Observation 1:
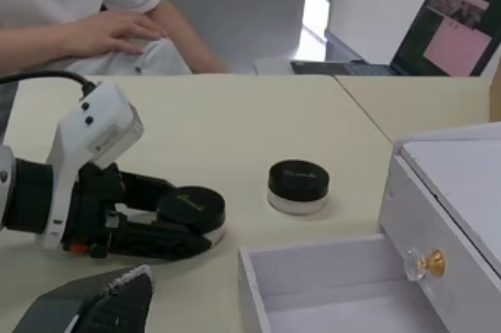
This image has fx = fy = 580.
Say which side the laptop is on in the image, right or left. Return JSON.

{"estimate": "right"}

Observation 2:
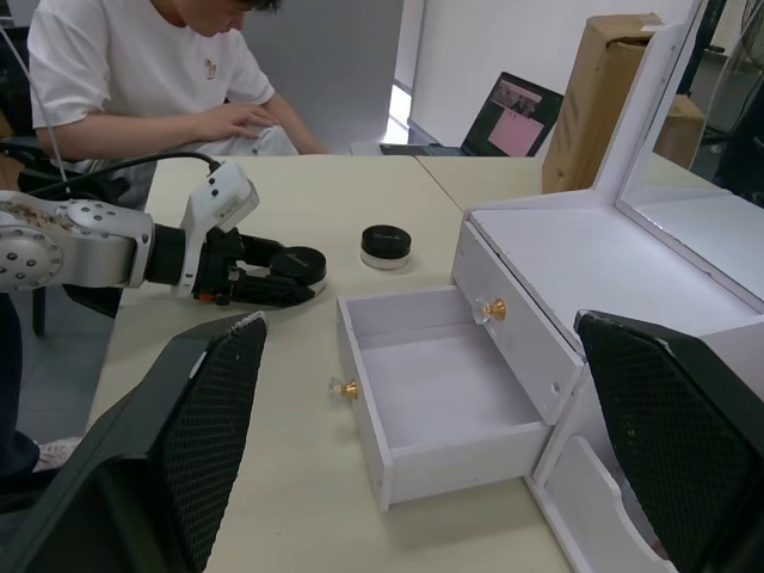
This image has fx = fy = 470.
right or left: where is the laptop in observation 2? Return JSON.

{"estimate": "right"}

